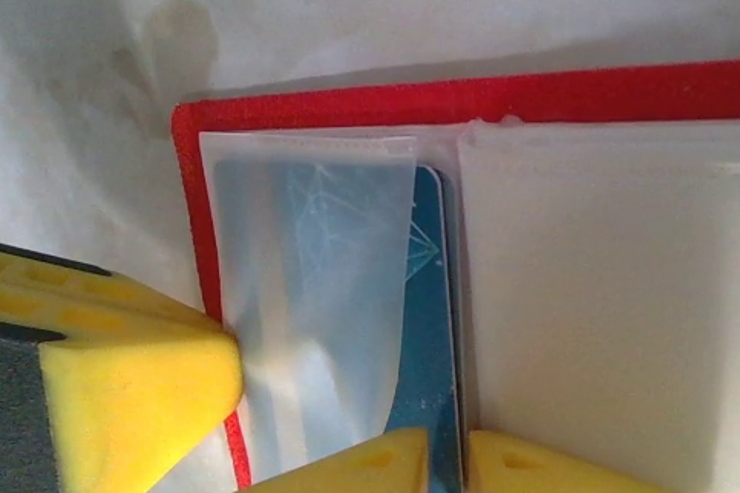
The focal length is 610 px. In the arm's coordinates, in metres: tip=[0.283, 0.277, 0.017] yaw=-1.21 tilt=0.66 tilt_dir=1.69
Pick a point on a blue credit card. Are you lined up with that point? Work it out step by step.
Blue credit card: pixel (437, 317)
Spot straight below the gripper: (451, 459)
Error right in the image ≈ -0.003 m
Error up in the image ≈ 0.024 m
Image right, in the arm's axes = (cos(yaw), sin(yaw)) = (cos(-1.21), sin(-1.21)) = (0.353, -0.936)
Image up, in the arm's axes = (-sin(yaw), cos(yaw)) = (0.936, 0.353)
Move = error right × image right + error up × image up = -0.003 × (0.353, -0.936) + 0.024 × (0.936, 0.353) = (0.021, 0.011) m
New position = tip + move = (0.283, 0.277) + (0.021, 0.011) = (0.304, 0.288) m
Length of the move = √(0.021² + 0.011²) = 0.024 m
Lined up (within 0.02 m)? 0.024 ≥ 0.02, so no
